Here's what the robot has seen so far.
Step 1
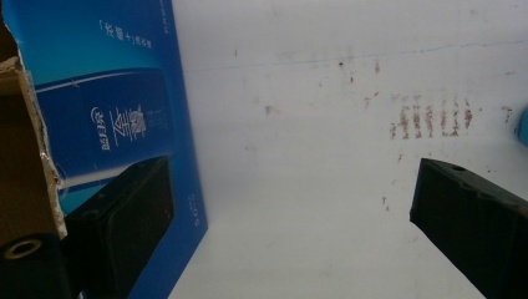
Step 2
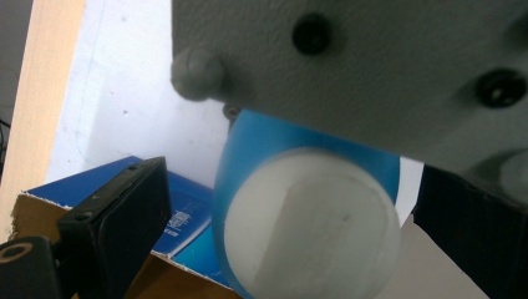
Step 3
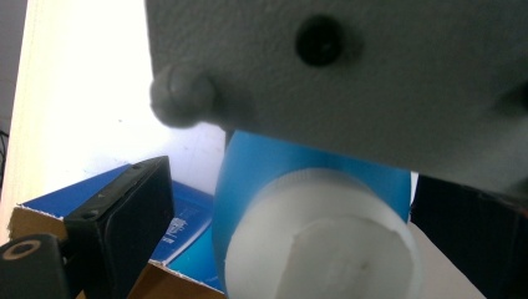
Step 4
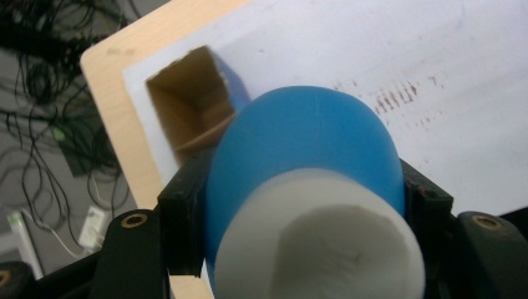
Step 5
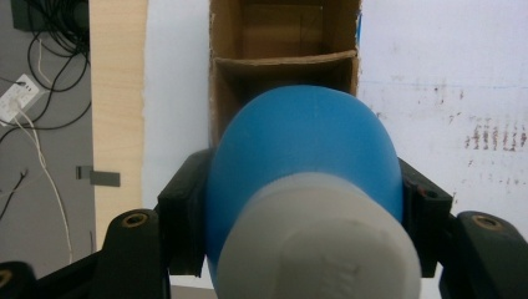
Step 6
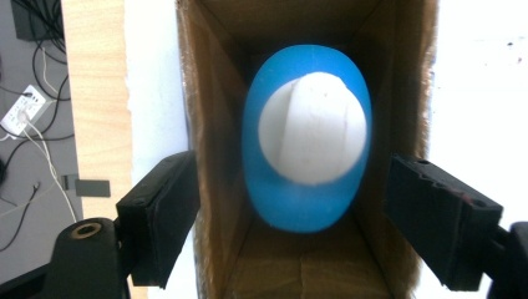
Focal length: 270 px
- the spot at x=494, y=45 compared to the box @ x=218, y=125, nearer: the box @ x=218, y=125
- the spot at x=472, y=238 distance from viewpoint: 63 mm
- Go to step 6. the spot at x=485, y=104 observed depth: 251 mm
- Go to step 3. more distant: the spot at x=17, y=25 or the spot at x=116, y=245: the spot at x=17, y=25
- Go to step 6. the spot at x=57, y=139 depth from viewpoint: 1060 mm
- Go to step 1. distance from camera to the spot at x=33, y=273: 53 mm
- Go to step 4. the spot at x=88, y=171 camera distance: 1331 mm
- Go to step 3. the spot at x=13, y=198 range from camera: 444 mm
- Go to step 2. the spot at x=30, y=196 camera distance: 230 mm
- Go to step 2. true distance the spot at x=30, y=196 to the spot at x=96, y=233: 226 mm
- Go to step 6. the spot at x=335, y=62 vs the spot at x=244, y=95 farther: the spot at x=244, y=95
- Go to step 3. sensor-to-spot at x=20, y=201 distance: 443 mm
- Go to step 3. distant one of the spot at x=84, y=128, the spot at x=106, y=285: the spot at x=84, y=128
